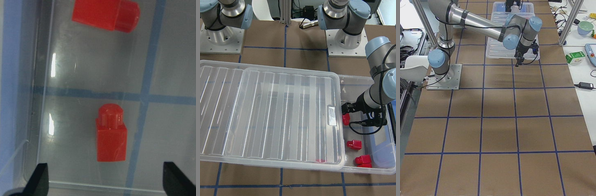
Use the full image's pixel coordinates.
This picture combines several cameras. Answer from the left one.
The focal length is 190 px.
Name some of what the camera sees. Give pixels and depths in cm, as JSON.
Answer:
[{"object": "small red plastic block", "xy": [111, 139], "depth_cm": 19.5}]

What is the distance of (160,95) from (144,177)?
0.117m

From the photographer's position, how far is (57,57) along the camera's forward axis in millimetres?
202

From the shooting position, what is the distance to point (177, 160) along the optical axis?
25.8cm

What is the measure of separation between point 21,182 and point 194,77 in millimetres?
252

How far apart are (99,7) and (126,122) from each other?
134mm

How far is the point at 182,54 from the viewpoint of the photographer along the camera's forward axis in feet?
0.700

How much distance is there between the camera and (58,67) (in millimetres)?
205

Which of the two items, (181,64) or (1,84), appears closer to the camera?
(1,84)

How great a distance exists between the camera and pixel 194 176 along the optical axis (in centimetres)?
26.9

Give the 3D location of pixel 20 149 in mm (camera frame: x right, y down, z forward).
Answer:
(-91, 60, 217)

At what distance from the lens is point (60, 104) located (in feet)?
0.719

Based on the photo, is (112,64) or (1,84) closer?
(1,84)

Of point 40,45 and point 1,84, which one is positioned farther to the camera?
point 40,45

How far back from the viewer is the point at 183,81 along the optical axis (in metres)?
0.224

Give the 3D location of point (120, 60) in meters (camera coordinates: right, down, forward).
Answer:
(0.024, -0.041, 0.209)

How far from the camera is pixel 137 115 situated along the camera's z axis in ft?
0.761

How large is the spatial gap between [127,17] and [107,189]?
0.219m
